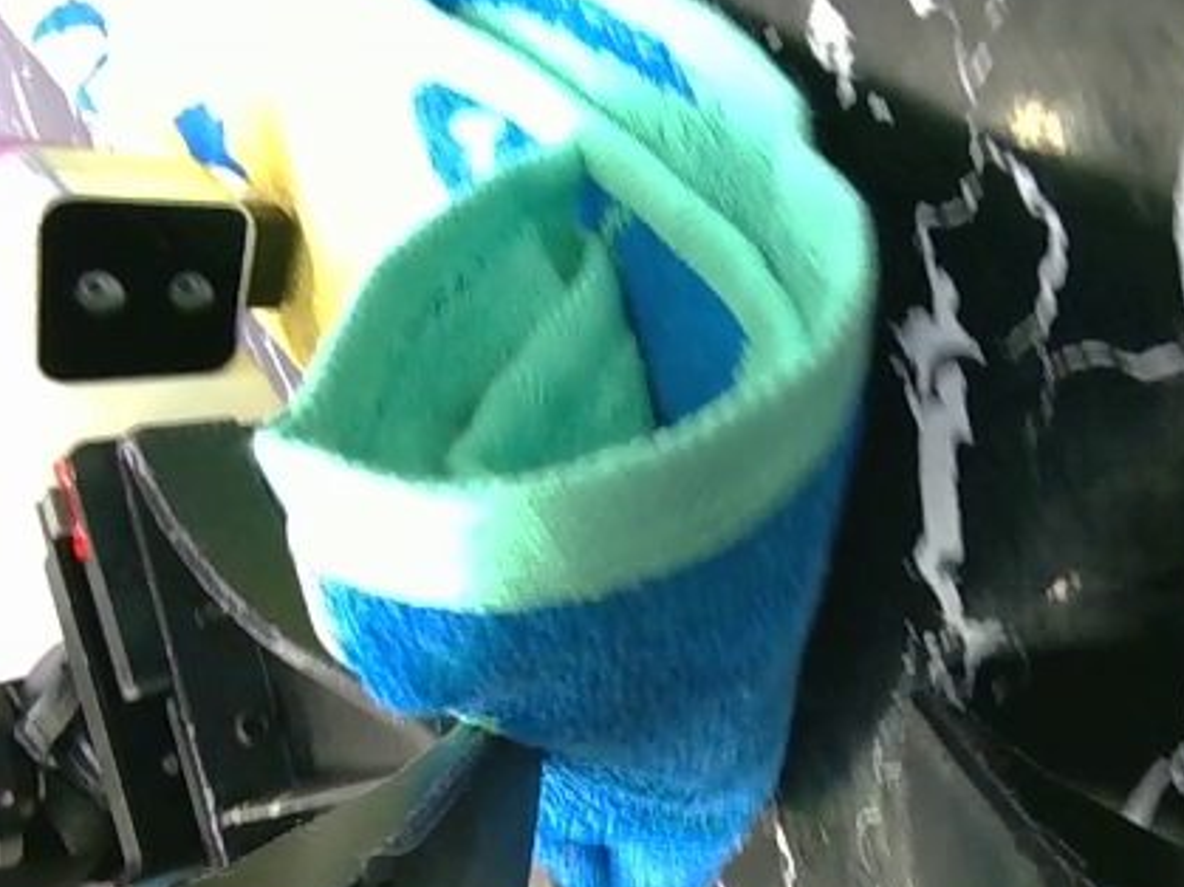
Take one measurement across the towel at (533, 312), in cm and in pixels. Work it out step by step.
Physical size ≈ 6.5 cm
Edges: (258, 455), (823, 164)
Size in the image = √((823 - 258)² + (455 - 164)²) = 636 px
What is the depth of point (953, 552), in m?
0.135
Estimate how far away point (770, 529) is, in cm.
11.5
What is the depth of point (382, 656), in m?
0.113
